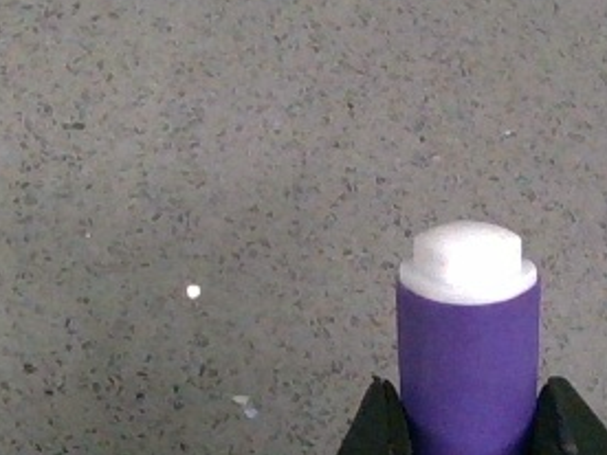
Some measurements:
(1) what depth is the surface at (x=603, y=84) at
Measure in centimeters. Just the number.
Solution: 36.7
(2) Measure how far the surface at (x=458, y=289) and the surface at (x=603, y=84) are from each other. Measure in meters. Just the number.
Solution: 0.309
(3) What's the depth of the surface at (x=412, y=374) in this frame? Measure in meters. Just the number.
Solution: 0.092
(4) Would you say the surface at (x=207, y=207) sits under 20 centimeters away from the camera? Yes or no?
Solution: No
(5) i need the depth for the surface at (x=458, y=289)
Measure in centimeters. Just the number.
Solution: 8.8
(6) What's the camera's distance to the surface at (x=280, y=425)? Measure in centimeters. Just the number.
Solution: 26.7
